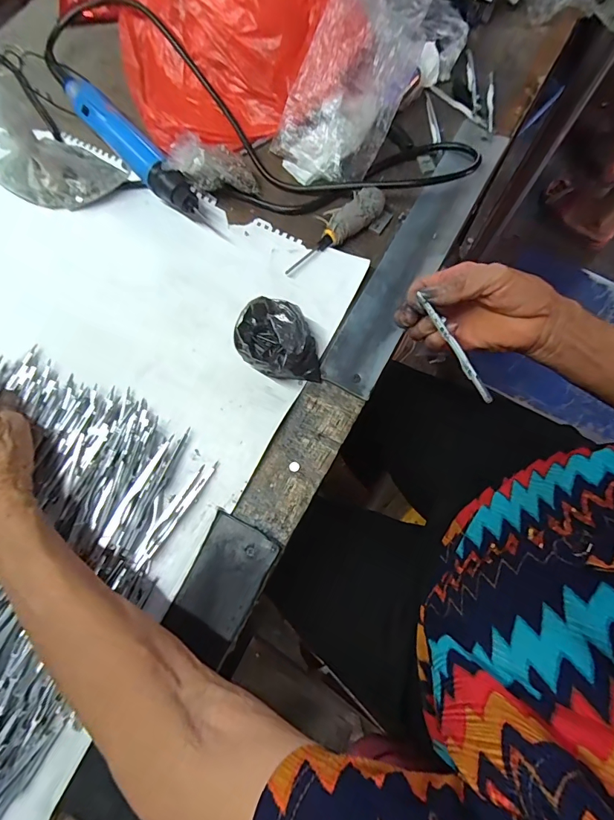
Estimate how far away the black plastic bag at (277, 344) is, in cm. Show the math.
Edge pixels: (233, 339), (315, 339)
Actual size ≈ 7.2 cm
Apparent size = 315 − 233 = 82 px
Focal length ≈ 420 px
Distance from the camera = focal length × actual size ÷ apparent size = 420 × 7.2 ÷ 82 = 36.9 cm
